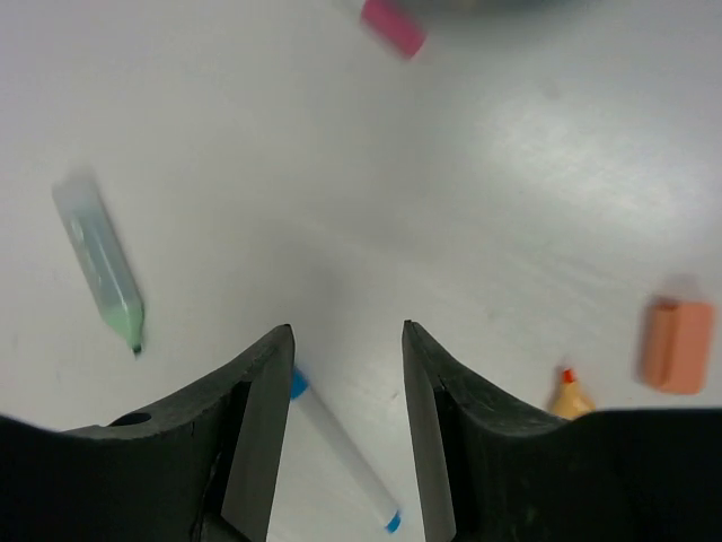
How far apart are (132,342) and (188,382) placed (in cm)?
4.0

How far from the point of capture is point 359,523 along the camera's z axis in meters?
0.25

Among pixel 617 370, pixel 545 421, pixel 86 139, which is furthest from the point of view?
pixel 86 139

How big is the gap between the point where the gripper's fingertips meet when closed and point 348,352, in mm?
86

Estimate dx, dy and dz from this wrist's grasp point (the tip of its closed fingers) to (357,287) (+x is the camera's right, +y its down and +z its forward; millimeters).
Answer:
(2, -13, 75)

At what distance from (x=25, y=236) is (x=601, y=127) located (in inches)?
12.17

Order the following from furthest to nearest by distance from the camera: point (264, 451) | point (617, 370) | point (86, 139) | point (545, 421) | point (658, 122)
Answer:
1. point (86, 139)
2. point (617, 370)
3. point (658, 122)
4. point (264, 451)
5. point (545, 421)

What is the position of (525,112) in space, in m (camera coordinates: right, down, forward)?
(0.071, -0.071, 0.195)

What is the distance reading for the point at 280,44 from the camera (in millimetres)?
209

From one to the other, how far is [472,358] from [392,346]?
4.0cm

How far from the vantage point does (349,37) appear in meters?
0.20

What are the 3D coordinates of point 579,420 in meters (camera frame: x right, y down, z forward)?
(0.016, 0.011, 0.033)

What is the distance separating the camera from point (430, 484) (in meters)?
0.08

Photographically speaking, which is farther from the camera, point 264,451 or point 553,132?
point 553,132

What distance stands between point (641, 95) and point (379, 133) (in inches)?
4.42

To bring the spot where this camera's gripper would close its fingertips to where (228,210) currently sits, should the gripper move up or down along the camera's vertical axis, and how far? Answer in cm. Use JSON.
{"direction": "up", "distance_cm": 5.2}

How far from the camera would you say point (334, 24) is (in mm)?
203

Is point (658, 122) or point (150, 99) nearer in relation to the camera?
point (658, 122)

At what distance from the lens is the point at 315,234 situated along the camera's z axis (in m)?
0.22

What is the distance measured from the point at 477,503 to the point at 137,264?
23.6 cm

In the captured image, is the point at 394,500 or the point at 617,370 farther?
the point at 394,500

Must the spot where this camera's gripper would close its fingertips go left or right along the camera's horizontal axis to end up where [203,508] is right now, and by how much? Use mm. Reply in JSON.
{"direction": "left", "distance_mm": 18}

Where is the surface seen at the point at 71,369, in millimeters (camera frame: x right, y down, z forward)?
(-177, 58, 268)

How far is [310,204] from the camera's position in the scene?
0.22 metres

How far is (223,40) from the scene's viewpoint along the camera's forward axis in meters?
0.21

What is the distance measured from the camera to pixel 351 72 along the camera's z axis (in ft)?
0.68
